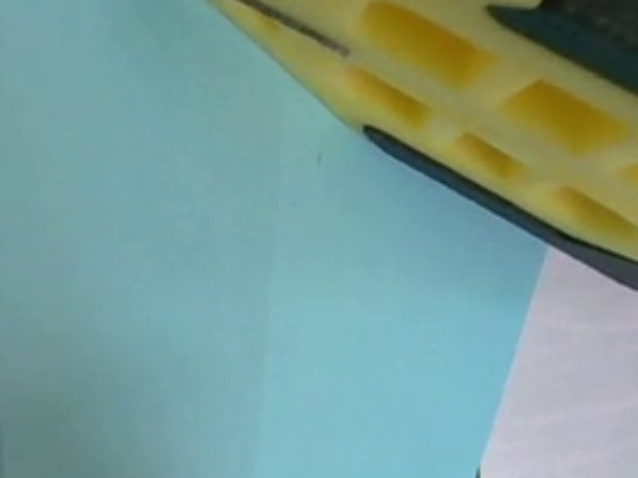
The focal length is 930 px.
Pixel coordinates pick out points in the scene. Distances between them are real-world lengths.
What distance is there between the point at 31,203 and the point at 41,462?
0.022m

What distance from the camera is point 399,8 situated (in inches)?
2.86

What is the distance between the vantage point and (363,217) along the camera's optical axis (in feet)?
0.361

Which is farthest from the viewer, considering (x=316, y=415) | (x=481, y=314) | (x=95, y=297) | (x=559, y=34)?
(x=481, y=314)

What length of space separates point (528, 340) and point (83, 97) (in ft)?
0.282

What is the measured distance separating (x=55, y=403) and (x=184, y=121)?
29mm

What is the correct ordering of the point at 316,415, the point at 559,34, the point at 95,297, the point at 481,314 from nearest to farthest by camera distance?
the point at 559,34, the point at 95,297, the point at 316,415, the point at 481,314

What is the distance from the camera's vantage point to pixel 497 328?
0.438 ft

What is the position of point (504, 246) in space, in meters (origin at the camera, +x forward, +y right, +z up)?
(0.134, 0.025, -0.001)

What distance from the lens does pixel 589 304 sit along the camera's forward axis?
0.519 feet

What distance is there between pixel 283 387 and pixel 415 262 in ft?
0.088

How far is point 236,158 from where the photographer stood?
3.69 inches

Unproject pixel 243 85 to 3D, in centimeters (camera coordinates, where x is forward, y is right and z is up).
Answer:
(9.4, -0.8, 1.5)

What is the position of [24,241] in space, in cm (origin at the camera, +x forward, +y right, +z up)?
(7.6, -2.4, 0.0)

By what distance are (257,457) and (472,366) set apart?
0.042 metres

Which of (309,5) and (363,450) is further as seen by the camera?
(363,450)

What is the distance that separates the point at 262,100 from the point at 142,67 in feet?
0.051

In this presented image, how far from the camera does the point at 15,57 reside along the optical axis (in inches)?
2.94

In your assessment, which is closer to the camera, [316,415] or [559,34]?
[559,34]

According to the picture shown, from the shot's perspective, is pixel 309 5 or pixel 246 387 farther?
pixel 246 387

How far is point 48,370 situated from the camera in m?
0.078

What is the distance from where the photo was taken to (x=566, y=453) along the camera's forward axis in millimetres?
154

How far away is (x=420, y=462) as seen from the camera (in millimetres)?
120
